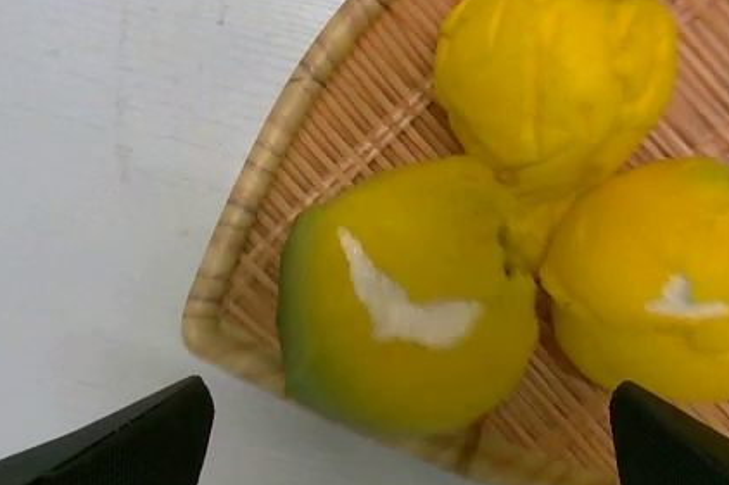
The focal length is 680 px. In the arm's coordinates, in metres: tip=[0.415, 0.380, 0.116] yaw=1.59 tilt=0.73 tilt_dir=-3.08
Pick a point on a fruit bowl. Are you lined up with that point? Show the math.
Fruit bowl: at (386, 128)
Spot straight below the gripper: (415, 372)
Error right in the picture ≈ -0.013 m
Error up in the picture ≈ 0.065 m
Picture right, in the arm's axes = (cos(yaw), sin(yaw)) = (cos(1.59), sin(1.59)) = (-0.019, 1.000)
Picture up, in the arm's axes = (-sin(yaw), cos(yaw)) = (-1.000, -0.019)
Move = error right × picture right + error up × picture up = -0.013 × (-0.019, 1.000) + 0.065 × (-1.000, -0.019) = (-0.065, -0.014) m
Goal = tip + move = (0.415, 0.380) + (-0.065, -0.014) = (0.350, 0.366) m
Distance to move = √((-0.065)² + (-0.014)²) = 0.066 m
Lined up (within 0.02 m)? 0.066 ≥ 0.02, so no
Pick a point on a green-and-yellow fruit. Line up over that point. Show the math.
Green-and-yellow fruit: at (408, 314)
Spot straight below the gripper: (415, 372)
Error right in the picture ≈ -0.002 m
Error up in the picture ≈ 0.014 m
Picture right, in the arm's axes = (cos(yaw), sin(yaw)) = (cos(1.59), sin(1.59)) = (-0.019, 1.000)
Picture up, in the arm's axes = (-sin(yaw), cos(yaw)) = (-1.000, -0.019)
Move = error right × picture right + error up × picture up = -0.002 × (-0.019, 1.000) + 0.014 × (-1.000, -0.019) = (-0.014, -0.002) m
Goal = tip + move = (0.415, 0.380) + (-0.014, -0.002) = (0.401, 0.378) m
Distance to move = √((-0.014)² + (-0.002)²) = 0.014 m
Lined up already (within 0.02 m)? 0.014 < 0.02, so yes
